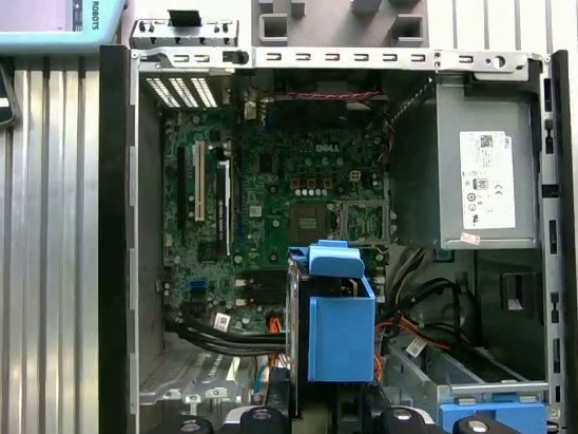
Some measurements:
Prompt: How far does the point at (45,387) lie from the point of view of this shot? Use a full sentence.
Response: As far as I can tell, the point at (45,387) is 18.3 inches from the camera.

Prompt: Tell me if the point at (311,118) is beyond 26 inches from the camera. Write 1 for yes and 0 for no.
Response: 0

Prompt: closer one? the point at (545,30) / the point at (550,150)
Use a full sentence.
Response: Looking at the point at (545,30) and the point at (550,150), the camera sits closer to the point at (550,150).

